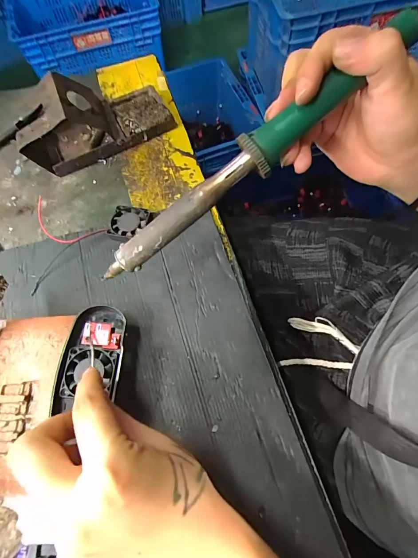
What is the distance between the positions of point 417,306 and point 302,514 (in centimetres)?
24.1

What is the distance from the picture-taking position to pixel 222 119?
1244 millimetres

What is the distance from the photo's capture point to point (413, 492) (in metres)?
0.281

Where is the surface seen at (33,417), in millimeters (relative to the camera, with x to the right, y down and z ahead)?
(-145, 114, 270)

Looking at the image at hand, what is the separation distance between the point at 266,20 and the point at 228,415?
947 mm

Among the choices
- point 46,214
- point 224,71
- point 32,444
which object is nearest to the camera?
point 32,444

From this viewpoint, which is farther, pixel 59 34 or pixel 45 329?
pixel 59 34

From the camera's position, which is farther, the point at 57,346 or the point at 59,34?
the point at 59,34

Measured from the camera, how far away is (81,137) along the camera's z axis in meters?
0.420

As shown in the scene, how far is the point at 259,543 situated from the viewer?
0.185 m

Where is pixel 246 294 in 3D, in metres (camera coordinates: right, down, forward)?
(0.037, 0.016, 0.325)

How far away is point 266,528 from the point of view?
246 millimetres

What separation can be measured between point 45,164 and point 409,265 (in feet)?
1.411

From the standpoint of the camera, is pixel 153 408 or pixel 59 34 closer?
pixel 153 408

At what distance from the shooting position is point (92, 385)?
0.695 ft

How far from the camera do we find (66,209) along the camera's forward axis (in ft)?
1.253

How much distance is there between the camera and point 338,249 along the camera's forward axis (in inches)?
15.02

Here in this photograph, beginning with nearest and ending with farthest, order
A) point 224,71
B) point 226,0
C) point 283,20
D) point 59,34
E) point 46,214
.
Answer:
point 46,214, point 283,20, point 224,71, point 59,34, point 226,0

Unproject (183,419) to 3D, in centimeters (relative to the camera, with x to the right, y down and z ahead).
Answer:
(-2.2, 12.0, 27.9)

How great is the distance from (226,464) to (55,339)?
183 millimetres

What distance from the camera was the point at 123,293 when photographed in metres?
0.330

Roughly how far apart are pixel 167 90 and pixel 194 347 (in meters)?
0.356

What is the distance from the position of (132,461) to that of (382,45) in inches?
10.27
